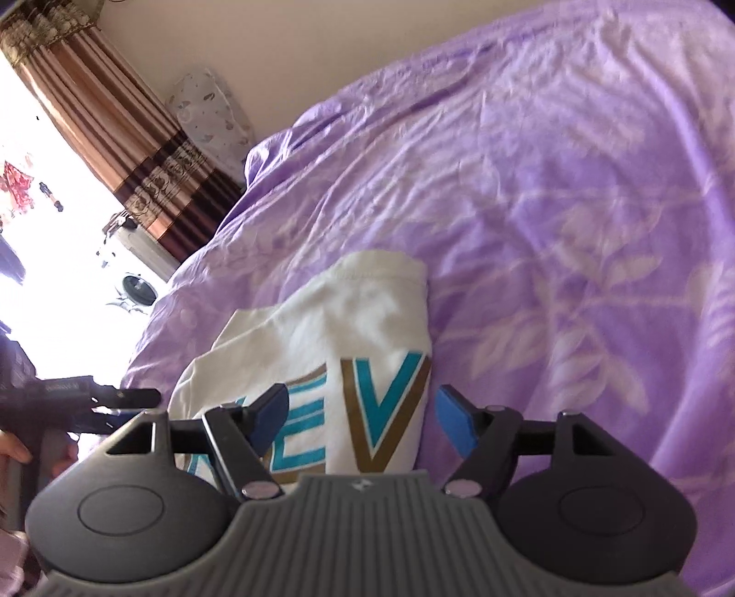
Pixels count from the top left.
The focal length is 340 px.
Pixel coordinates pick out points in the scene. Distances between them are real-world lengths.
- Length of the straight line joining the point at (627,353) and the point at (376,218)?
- 25.9 centimetres
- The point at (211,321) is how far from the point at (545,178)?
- 39.5 centimetres
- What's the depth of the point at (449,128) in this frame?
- 38.7 centimetres
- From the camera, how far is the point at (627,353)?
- 14.0 centimetres
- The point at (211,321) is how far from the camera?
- 39.9 centimetres
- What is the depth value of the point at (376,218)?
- 33.7 centimetres
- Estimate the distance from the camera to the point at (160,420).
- 7.9 centimetres
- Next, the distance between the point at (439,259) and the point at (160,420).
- 22.9 centimetres
